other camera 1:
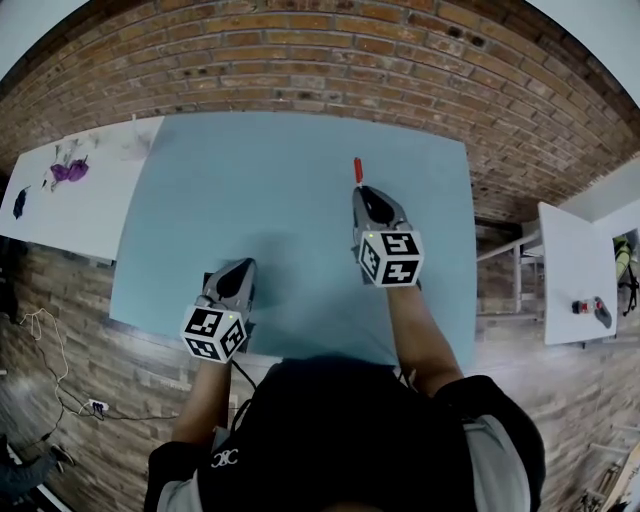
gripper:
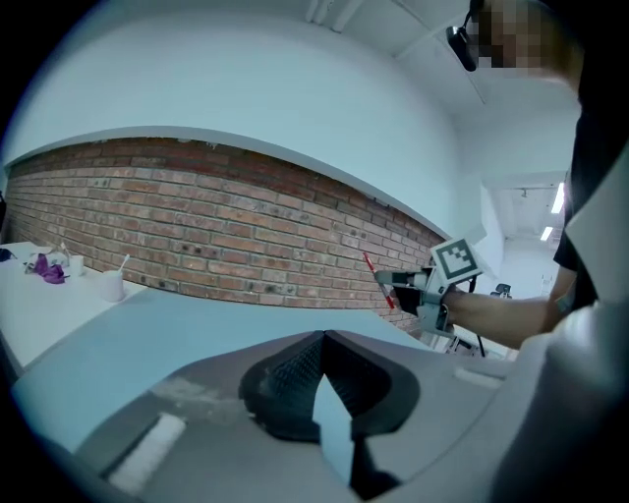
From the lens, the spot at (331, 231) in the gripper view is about 715 mm away.
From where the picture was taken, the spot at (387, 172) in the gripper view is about 640 mm away.
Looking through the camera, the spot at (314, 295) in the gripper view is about 720 mm away.
